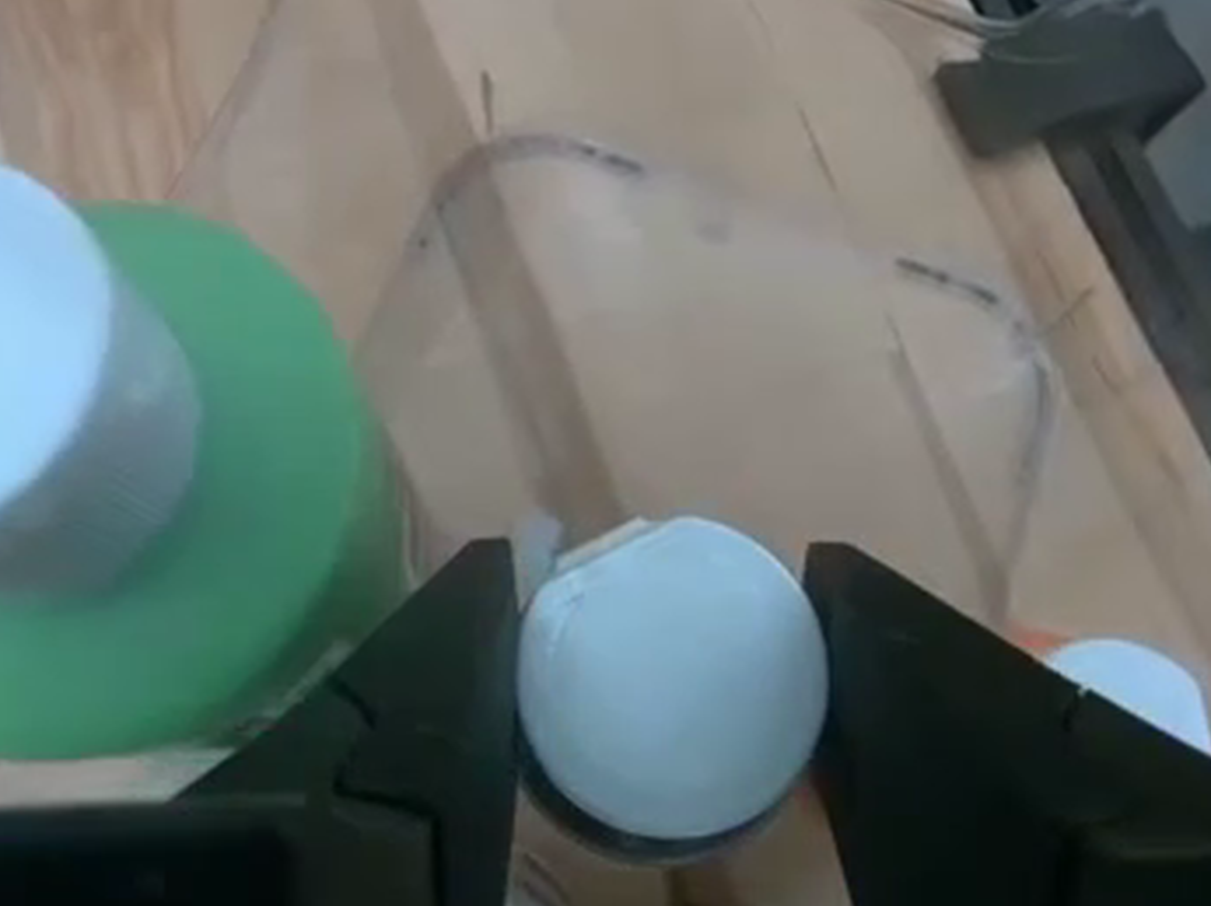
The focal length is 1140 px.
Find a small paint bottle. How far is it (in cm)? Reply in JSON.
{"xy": [670, 680], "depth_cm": 9.1}
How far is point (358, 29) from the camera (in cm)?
27.0
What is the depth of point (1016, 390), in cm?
24.8
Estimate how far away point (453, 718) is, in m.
0.069
